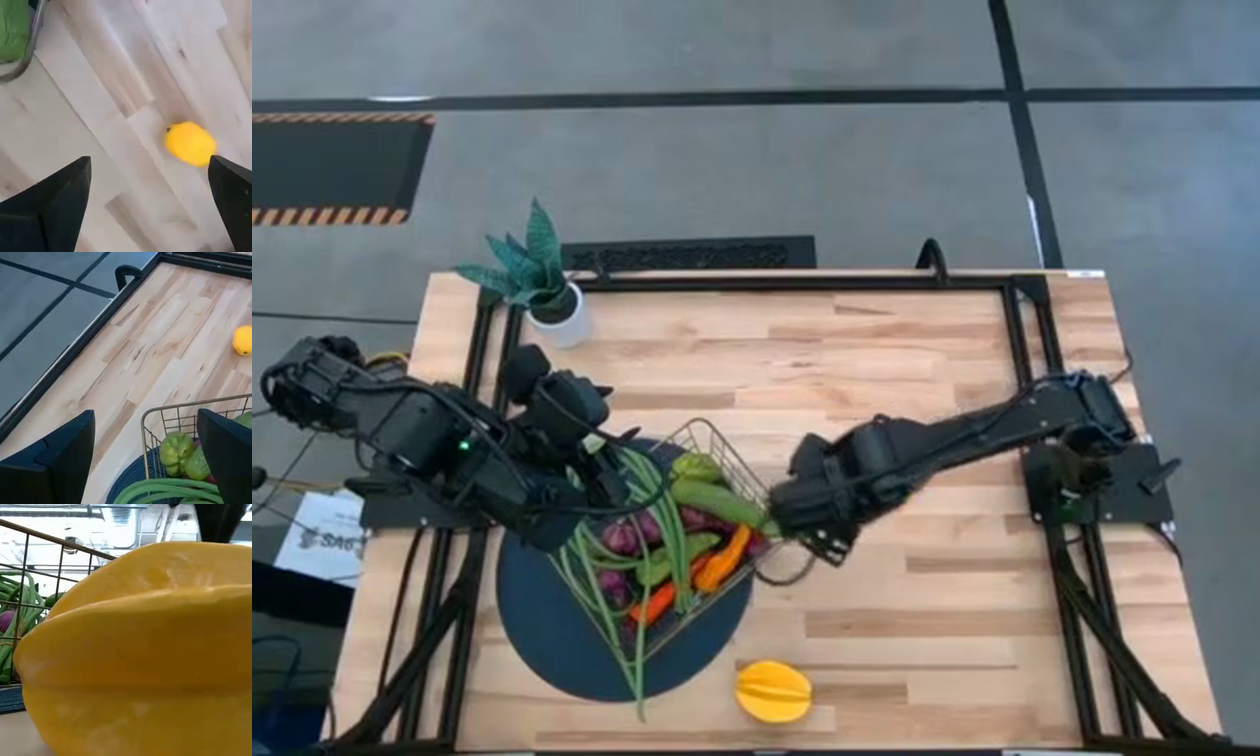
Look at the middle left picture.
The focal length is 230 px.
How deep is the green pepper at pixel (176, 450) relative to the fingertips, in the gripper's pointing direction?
184 mm
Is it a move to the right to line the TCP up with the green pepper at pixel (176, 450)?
Yes
